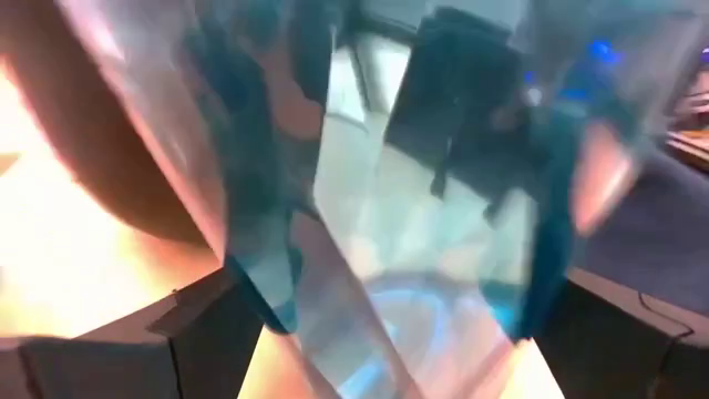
1. What's nearer the camera in this picture, the point at (614, 299) or the point at (170, 256)? Tell me briefly.
The point at (614, 299) is nearer the lens.
2. The point at (137, 296) closer than the point at (207, 289)?
No
3. Need depth of the point at (547, 337) from the camera. Tell me briefly.
The depth is 88 mm.
4. What depth would a depth sensor at the camera report for the point at (84, 248)? Tell me briefly.
161 mm.
5. How far from the camera would you say the point at (4, 307) is? Tell me briefly.
Roughly 138 mm.
6. Between the point at (84, 248) and the point at (4, 307), how far is it? Tell me briefly.
~33 mm
